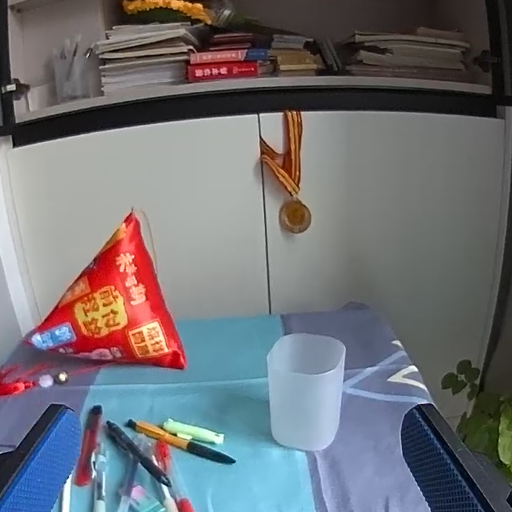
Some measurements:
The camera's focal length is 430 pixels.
[request] To get to the frosted plastic cup at <294, 425> in this view, which way must the red pen at <163, 460> slide, left or right?
[reply] right
[request] Check this for me: is the frosted plastic cup at <294, 425> wider than 5 in?
[reply] no
